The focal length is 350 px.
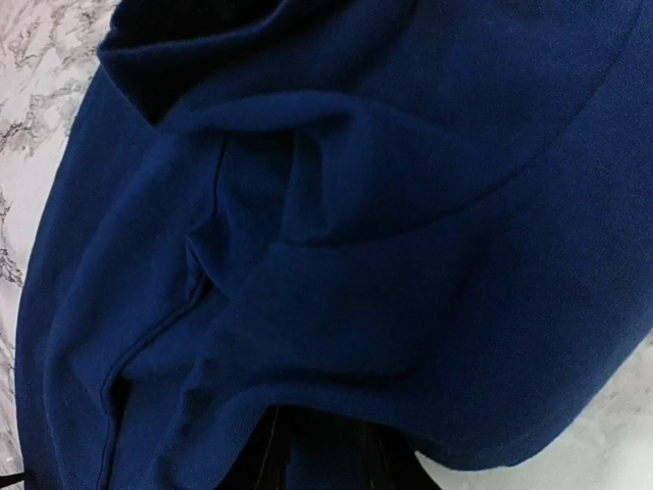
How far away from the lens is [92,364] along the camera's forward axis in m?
0.121

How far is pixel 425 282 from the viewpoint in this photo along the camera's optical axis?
8.4 centimetres

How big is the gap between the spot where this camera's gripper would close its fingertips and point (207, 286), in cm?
5.3

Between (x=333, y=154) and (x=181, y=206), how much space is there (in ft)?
0.176

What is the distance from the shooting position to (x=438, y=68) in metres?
0.086

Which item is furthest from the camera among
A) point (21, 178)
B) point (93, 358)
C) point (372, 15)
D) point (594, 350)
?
point (21, 178)

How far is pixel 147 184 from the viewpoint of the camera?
110mm

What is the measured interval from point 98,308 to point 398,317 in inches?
4.42

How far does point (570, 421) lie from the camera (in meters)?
0.075

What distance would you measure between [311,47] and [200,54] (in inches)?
1.60

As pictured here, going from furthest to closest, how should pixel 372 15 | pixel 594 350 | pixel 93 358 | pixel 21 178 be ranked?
pixel 21 178 → pixel 93 358 → pixel 372 15 → pixel 594 350

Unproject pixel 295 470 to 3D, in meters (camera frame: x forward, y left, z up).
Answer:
(0.092, 0.007, -0.069)

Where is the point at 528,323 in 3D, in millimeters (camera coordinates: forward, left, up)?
(75, -52, -20)

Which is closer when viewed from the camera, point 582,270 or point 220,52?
point 582,270

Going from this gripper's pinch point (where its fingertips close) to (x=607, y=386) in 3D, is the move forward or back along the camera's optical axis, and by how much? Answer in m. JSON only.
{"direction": "back", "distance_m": 0.021}

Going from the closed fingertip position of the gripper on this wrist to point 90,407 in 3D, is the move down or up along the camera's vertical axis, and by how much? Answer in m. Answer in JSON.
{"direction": "down", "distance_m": 0.025}

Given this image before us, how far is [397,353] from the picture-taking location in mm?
84

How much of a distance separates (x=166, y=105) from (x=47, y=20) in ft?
0.589

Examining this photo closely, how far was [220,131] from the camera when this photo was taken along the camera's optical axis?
104mm

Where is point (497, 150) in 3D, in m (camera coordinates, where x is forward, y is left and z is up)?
(0.080, -0.046, 0.024)

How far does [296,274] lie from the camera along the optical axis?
9.1cm

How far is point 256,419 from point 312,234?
2.14 inches

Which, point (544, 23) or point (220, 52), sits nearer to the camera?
point (544, 23)

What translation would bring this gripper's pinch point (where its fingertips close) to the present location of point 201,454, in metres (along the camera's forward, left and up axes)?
(0.007, 0.041, -0.021)

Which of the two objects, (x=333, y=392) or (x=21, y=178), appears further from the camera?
(x=21, y=178)

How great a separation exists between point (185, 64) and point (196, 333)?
0.306 feet

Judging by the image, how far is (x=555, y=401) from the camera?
0.071 meters
